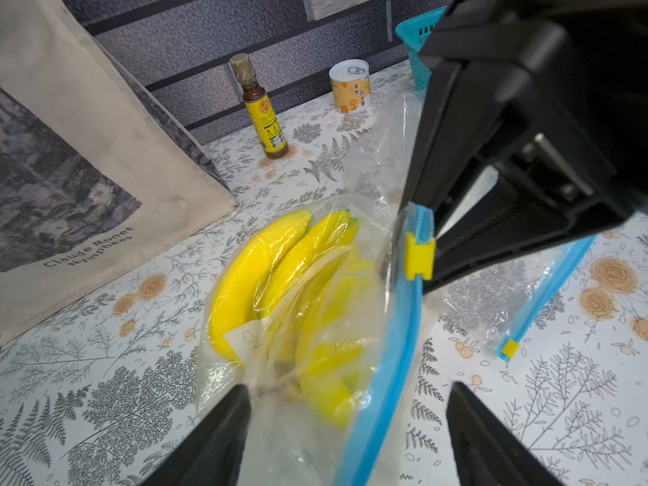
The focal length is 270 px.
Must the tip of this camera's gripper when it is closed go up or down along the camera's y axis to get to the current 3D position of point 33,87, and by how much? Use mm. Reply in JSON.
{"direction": "up", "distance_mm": 179}

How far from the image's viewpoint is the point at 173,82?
0.528 m

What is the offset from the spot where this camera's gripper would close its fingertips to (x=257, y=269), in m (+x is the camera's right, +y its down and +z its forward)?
(-0.060, -0.030, 0.129)

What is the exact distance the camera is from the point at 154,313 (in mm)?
374

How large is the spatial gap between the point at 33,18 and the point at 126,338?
31.3 cm

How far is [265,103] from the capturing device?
433 millimetres

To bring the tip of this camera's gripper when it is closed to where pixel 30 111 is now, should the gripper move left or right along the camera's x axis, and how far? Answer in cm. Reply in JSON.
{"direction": "left", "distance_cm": 26.6}

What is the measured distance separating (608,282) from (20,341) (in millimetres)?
720

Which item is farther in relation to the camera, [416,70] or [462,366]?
[416,70]

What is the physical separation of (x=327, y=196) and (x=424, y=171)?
0.335 meters

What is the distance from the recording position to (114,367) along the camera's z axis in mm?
346

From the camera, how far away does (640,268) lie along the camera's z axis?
0.261m

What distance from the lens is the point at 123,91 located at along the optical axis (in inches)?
12.33

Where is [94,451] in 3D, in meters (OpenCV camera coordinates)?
(-0.231, 0.198, 0.298)

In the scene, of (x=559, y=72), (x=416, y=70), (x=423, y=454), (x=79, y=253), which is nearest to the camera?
(x=559, y=72)

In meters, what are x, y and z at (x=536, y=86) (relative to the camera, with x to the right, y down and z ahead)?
(0.051, -0.035, 0.061)

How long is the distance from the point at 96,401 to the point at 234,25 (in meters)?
0.568

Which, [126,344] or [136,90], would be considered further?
[126,344]

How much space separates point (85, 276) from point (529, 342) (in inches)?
21.68

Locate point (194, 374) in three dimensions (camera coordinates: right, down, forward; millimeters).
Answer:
(-142, 137, 317)

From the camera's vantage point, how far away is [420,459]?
22.5 cm

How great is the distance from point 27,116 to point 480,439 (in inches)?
15.28

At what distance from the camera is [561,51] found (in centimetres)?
5.9

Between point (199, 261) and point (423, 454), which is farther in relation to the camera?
point (199, 261)

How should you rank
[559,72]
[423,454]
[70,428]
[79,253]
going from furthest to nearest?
1. [79,253]
2. [70,428]
3. [423,454]
4. [559,72]

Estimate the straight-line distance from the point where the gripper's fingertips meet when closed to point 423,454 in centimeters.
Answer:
19.3

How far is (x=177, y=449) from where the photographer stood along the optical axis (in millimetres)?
69
